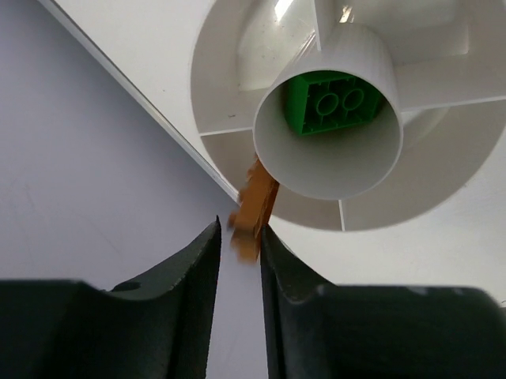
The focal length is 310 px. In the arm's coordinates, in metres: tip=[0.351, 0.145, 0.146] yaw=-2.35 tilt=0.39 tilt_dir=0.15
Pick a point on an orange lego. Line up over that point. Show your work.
Orange lego: at (257, 195)
Going straight down, the gripper lands at: (239, 228)
Gap right in the picture ≈ 0.005 m
Gap up in the picture ≈ 0.011 m
Picture right, in the arm's axes = (cos(yaw), sin(yaw)) = (cos(-2.35), sin(-2.35)) = (-0.703, -0.711)
Picture up, in the arm's axes = (-sin(yaw), cos(yaw)) = (0.711, -0.703)
Move = gap right * picture right + gap up * picture up = 0.005 * (-0.703, -0.711) + 0.011 * (0.711, -0.703) = (0.004, -0.011) m
Goal = tip + move = (0.351, 0.145) + (0.004, -0.011) = (0.355, 0.134) m
Distance to move = sqrt(0.004^2 + (-0.011)^2) = 0.012 m
Lined up already (within 0.02 m)? 0.012 < 0.02, so yes
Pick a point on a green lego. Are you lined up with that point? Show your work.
Green lego: at (326, 100)
Going straight down, the gripper lands at: (239, 228)
Gap right in the picture ≈ 0.026 m
Gap up in the picture ≈ 0.042 m
Picture right, in the arm's axes = (cos(yaw), sin(yaw)) = (cos(-2.35), sin(-2.35)) = (-0.703, -0.711)
Picture up, in the arm's axes = (-sin(yaw), cos(yaw)) = (0.711, -0.703)
Move = gap right * picture right + gap up * picture up = 0.026 * (-0.703, -0.711) + 0.042 * (0.711, -0.703) = (0.012, -0.048) m
Goal = tip + move = (0.351, 0.145) + (0.012, -0.048) = (0.363, 0.097) m
Distance to move = sqrt(0.012^2 + (-0.048)^2) = 0.049 m
Lined up (within 0.02 m)? 0.049 >= 0.02, so no
